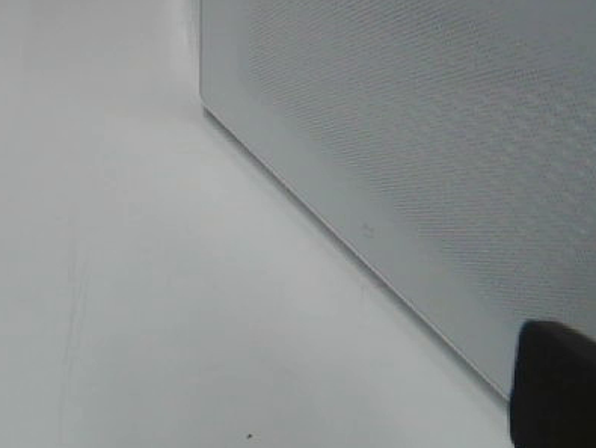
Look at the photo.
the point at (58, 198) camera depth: 44.8 centimetres
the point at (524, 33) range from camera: 28.2 centimetres
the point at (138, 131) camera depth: 49.4 centimetres
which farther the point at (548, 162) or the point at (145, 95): the point at (145, 95)
